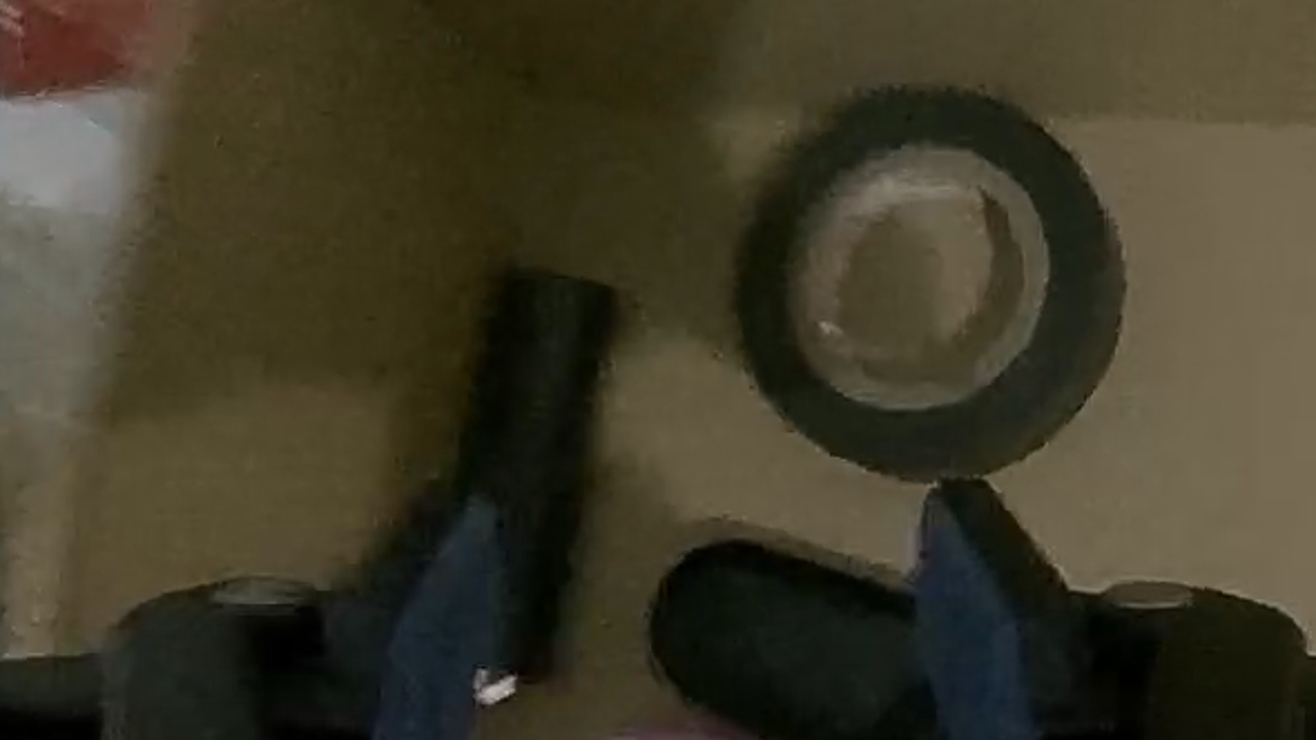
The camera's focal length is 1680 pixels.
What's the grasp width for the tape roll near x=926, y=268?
about 2.6in

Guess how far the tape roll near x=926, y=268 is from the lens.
about 11.4in

